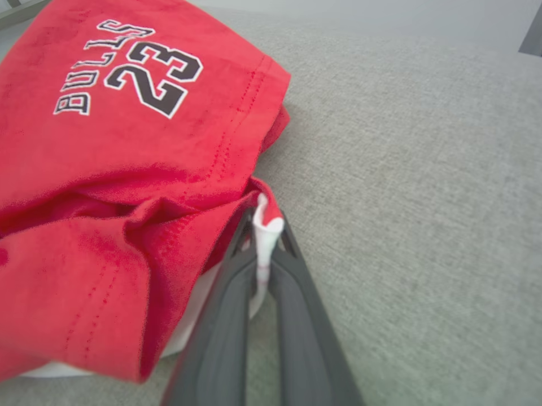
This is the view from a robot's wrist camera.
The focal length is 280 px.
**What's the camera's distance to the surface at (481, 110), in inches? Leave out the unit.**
6.3

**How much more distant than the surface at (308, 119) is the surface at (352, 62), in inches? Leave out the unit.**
1.8

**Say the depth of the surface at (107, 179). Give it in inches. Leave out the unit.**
4.0

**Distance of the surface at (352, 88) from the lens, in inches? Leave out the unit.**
7.4

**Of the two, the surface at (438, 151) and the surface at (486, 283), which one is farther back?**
surface at (438, 151)

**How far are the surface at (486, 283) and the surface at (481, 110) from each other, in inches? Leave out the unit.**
4.5

